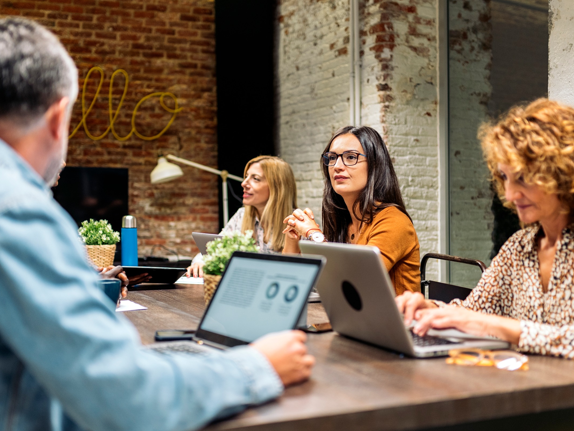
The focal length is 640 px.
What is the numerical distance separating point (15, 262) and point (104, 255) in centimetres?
175

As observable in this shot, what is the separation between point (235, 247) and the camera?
1665 mm

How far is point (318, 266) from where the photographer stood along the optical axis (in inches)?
46.4

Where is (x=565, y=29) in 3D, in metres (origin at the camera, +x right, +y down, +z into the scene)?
(1.34, -0.89, 3.12)

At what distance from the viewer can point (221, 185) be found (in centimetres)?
585

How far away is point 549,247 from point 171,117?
4617 millimetres

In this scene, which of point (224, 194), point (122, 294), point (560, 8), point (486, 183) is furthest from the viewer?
point (224, 194)

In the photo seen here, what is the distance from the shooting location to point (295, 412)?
3.00 feet

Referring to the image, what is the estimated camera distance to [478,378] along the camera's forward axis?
43.3 inches

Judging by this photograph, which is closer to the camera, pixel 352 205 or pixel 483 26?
pixel 352 205

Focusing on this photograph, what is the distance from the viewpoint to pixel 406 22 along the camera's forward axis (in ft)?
14.7

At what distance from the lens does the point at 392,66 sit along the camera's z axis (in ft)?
14.5

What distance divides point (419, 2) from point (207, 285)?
342 cm

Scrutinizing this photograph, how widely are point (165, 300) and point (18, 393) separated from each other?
1.28 m

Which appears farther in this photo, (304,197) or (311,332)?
(304,197)

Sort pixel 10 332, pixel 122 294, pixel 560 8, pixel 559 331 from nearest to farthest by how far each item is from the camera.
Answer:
1. pixel 10 332
2. pixel 559 331
3. pixel 122 294
4. pixel 560 8

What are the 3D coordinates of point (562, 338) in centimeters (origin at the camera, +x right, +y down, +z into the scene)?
(54, 24, 127)

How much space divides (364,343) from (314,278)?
32 cm

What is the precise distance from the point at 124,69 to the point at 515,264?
15.4ft

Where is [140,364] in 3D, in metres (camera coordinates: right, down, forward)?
(-0.19, 0.19, 0.80)

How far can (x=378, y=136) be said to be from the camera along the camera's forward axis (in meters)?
2.66

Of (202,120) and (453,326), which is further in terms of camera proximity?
(202,120)

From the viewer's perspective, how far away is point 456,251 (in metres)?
4.53
